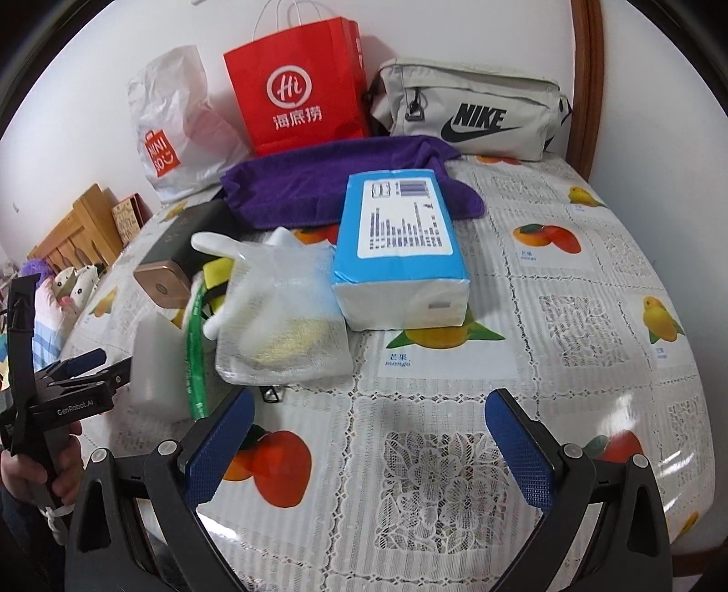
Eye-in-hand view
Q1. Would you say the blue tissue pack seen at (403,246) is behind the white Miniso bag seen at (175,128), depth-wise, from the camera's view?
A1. no

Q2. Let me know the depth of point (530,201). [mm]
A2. approx. 313 millimetres

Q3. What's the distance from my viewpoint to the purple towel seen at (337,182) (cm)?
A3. approx. 37.9 centimetres

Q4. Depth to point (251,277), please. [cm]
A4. approx. 18.3 centimetres

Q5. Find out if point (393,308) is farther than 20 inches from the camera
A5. no

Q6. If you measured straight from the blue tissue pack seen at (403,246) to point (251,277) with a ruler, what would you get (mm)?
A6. approx. 107 millimetres

